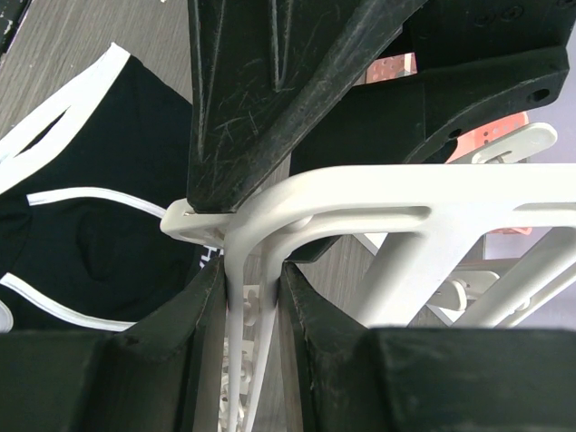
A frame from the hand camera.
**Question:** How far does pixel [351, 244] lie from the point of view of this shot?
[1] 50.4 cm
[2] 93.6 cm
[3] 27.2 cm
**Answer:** 1

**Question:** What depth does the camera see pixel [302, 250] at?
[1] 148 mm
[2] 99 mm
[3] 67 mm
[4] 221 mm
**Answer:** 1

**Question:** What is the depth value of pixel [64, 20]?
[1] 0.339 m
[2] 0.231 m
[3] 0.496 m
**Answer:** 1

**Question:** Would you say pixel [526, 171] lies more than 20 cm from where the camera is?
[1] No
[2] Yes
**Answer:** 1

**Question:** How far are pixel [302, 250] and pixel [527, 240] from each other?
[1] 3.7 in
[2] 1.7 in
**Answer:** 1

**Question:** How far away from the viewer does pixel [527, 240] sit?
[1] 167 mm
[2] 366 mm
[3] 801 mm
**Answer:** 1

